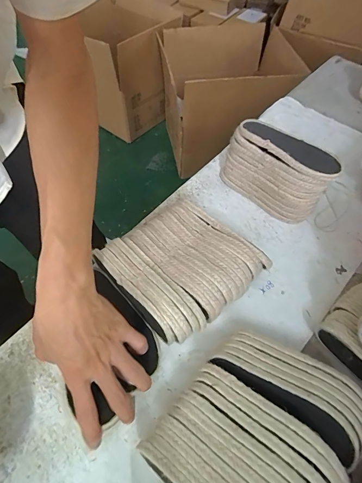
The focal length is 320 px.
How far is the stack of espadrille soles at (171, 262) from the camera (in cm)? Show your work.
Opposite edges: (154, 331), (253, 244)
Actual size ≈ 18.4 cm
Size in the image = √((253 − 154)² + (331 − 244)²) = 132 px
Depth = focal length × actual size / size in the image = 320 × 18.4 / 132 = 44.6 cm
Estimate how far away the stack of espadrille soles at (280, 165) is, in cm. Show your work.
Opposite edges: (229, 141), (325, 189)
Actual size ≈ 17.6 cm
Size in the image = √((325 − 229)² + (189 − 141)²) = 107 px
Depth = focal length × actual size / size in the image = 320 × 17.6 / 107 = 52.6 cm
